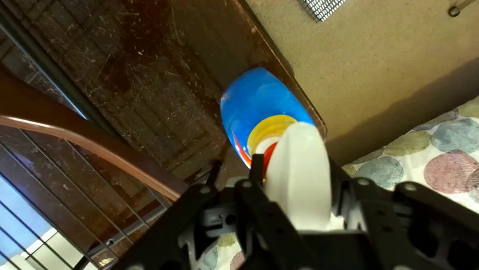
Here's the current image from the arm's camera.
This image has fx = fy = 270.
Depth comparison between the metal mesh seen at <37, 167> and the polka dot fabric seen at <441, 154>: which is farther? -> The polka dot fabric is more distant.
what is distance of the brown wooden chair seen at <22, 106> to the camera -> Looks like 17.9 cm.
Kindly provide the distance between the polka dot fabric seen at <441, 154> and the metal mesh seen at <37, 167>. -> I'd say 106.0 cm.
